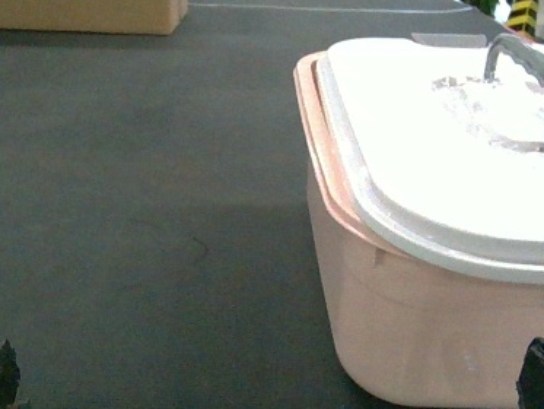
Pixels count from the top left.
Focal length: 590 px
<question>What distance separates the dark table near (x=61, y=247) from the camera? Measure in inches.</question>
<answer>20.1 in</answer>
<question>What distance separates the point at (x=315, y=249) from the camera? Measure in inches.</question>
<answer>20.9 in</answer>
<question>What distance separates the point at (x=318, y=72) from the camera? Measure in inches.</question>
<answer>18.7 in</answer>
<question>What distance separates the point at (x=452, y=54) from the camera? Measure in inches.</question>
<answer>19.9 in</answer>
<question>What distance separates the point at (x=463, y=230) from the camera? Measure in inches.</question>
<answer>10.3 in</answer>
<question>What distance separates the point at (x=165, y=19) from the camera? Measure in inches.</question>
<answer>48.1 in</answer>
